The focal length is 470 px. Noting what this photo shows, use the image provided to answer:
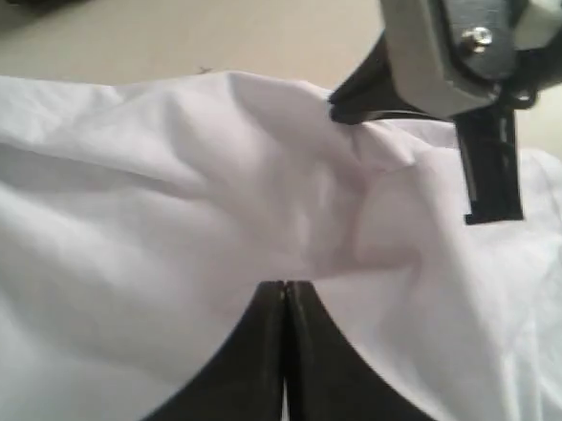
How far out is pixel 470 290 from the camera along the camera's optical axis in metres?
0.246

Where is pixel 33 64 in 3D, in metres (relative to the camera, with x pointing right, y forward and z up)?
(-0.153, 0.291, 0.091)

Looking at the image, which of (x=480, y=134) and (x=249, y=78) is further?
(x=249, y=78)

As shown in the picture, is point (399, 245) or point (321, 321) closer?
point (321, 321)

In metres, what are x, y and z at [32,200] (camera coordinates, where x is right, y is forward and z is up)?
(-0.137, 0.263, 0.005)

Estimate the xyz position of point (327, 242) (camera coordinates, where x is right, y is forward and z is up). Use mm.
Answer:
(28, 283, -19)

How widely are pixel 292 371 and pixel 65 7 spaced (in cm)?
30.4

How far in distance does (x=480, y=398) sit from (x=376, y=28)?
25.6 cm

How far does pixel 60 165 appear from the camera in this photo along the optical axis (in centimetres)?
27.1

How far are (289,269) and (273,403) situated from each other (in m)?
0.209

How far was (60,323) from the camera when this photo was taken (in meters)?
0.248

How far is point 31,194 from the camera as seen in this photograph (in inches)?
10.38

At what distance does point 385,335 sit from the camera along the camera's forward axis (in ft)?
0.823

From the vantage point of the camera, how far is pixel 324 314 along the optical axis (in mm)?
99

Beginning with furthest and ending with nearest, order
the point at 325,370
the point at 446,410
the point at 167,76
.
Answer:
the point at 167,76
the point at 446,410
the point at 325,370

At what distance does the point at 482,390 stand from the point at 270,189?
6.12 inches

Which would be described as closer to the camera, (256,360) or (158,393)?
(256,360)

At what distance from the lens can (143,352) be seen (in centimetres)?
25.2

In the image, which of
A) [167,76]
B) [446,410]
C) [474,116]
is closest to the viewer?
[474,116]

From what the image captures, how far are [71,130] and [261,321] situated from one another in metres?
0.228

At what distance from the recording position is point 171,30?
317 mm

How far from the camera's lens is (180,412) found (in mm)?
66

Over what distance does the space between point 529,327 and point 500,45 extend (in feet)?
0.655
